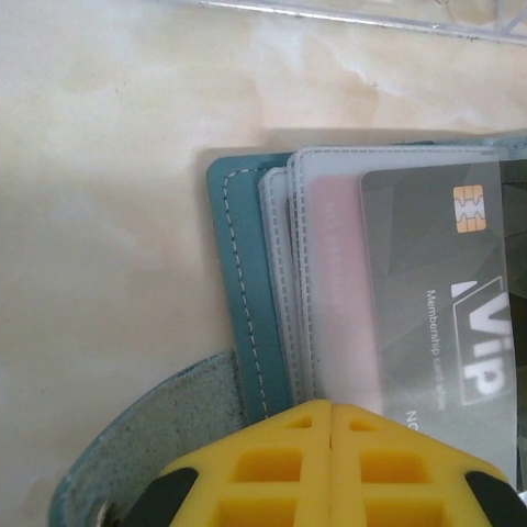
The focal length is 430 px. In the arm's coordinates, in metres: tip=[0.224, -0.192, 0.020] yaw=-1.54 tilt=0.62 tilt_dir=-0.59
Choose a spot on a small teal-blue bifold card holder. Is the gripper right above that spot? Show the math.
Small teal-blue bifold card holder: pixel (247, 296)
Where the gripper would land: (315, 412)
Gap right in the image ~ -0.018 m
Gap up in the image ~ 0.028 m
Image right, in the arm's axes = (cos(yaw), sin(yaw)) = (cos(-1.54), sin(-1.54)) = (0.031, -1.000)
Image up, in the arm's axes = (-sin(yaw), cos(yaw)) = (1.000, 0.031)
Move = gap right * image right + gap up * image up = -0.018 * (0.031, -1.000) + 0.028 * (1.000, 0.031) = (0.027, 0.019) m
New position = tip + move = (0.224, -0.192) + (0.027, 0.019) = (0.251, -0.173) m
Distance to move = sqrt(0.027**2 + 0.019**2) = 0.033 m
Lined up (within 0.02 m)? 0.033 >= 0.02, so no
